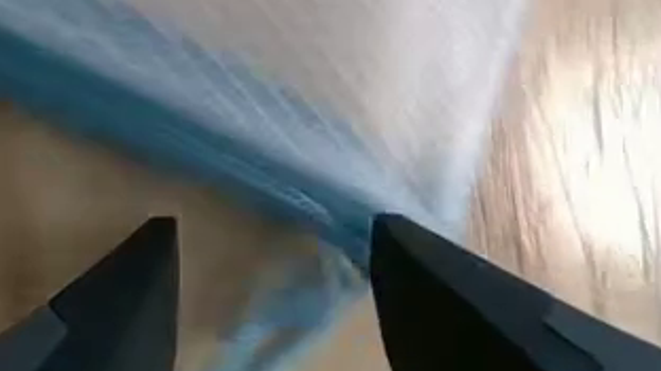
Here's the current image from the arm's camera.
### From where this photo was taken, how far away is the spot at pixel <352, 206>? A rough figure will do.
around 13cm

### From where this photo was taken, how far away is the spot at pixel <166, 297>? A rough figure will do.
around 9cm

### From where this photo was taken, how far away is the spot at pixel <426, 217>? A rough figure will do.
around 15cm

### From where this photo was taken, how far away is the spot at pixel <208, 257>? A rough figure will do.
around 12cm

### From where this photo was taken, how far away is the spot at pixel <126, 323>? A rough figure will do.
around 7cm

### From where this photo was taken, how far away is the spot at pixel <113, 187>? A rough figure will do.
around 11cm

